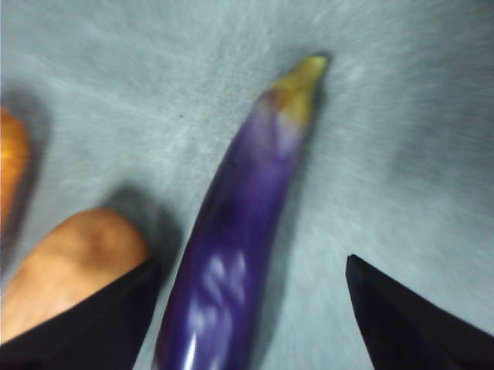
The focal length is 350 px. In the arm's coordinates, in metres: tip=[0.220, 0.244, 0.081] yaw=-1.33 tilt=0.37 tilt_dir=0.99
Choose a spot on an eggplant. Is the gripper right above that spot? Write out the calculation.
Eggplant: pixel (243, 232)
Spot straight below the gripper: (270, 247)
Gap right in the image ≈ -0.011 m
Gap up in the image ≈ 0.007 m
Image right, in the arm's axes = (cos(yaw), sin(yaw)) = (cos(-1.33), sin(-1.33)) = (0.238, -0.971)
Image up, in the arm's axes = (-sin(yaw), cos(yaw)) = (0.971, 0.238)
Move = gap right * image right + gap up * image up = -0.011 * (0.238, -0.971) + 0.007 * (0.971, 0.238) = (0.004, 0.012) m
Target = tip + move = (0.220, 0.244) + (0.004, 0.012) = (0.224, 0.256) m
Length of the move = sqrt(0.004^2 + 0.012^2) = 0.013 m
Lined up (within 0.02 m)? 0.013 < 0.02, so yes
